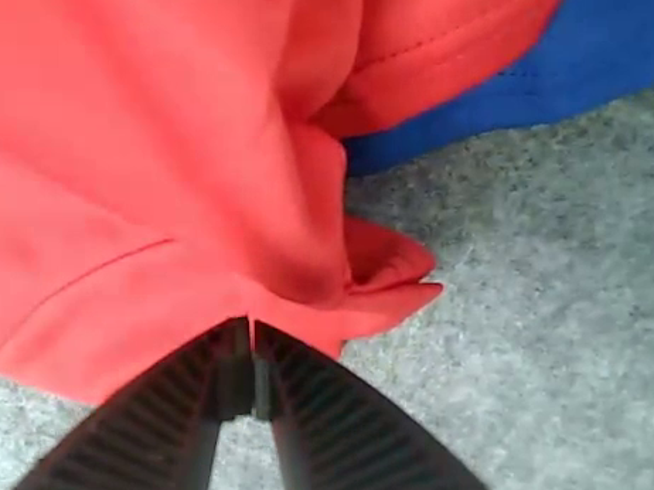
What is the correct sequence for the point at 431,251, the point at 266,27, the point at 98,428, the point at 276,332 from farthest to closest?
the point at 431,251 → the point at 276,332 → the point at 98,428 → the point at 266,27

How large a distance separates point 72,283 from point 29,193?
2.6 centimetres

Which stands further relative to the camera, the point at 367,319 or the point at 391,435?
the point at 367,319

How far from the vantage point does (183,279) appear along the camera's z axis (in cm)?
15.9

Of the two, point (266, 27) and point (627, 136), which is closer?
point (266, 27)

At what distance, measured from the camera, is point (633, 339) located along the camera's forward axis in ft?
0.59

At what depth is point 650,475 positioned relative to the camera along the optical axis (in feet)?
0.62

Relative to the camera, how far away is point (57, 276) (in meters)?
0.16

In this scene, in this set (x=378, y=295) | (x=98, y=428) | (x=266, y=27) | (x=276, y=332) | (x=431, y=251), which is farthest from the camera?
(x=431, y=251)

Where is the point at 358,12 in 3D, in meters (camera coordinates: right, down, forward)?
(0.005, -0.039, 0.108)

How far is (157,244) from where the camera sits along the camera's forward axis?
15.6cm

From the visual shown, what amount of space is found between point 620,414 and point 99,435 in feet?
0.48

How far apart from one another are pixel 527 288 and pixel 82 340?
120 mm

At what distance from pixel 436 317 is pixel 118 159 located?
11.0cm

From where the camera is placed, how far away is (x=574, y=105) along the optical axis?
155mm

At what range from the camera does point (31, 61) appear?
0.273ft

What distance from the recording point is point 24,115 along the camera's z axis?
0.10 m

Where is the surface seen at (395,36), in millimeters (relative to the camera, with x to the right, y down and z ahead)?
(13, -39, 119)

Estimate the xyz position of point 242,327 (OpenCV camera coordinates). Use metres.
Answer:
(-0.017, 0.017, 0.127)

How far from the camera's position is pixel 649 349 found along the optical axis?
18.0cm

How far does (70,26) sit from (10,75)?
2.1 centimetres

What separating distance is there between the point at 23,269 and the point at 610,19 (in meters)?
0.15

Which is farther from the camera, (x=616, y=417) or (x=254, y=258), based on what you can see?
(x=616, y=417)
